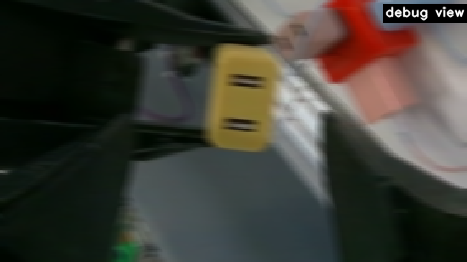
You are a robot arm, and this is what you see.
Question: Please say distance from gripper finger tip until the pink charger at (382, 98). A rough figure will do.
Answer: About 21 cm

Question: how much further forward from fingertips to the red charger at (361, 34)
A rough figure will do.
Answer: About 14 cm

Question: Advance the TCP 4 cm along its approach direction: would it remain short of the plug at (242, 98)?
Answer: No

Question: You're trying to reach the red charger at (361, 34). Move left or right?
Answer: Right

